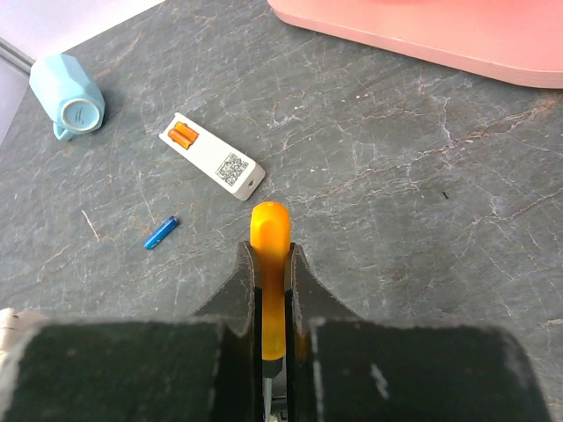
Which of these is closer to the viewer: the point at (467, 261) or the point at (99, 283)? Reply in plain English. Measured from the camera, the closer of the point at (467, 261) and the point at (99, 283) is the point at (467, 261).
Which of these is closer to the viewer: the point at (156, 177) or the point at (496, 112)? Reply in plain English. Measured from the camera, the closer of the point at (156, 177) and the point at (496, 112) is the point at (496, 112).
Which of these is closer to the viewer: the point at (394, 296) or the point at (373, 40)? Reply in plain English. Measured from the camera, the closer of the point at (394, 296) and the point at (373, 40) is the point at (394, 296).
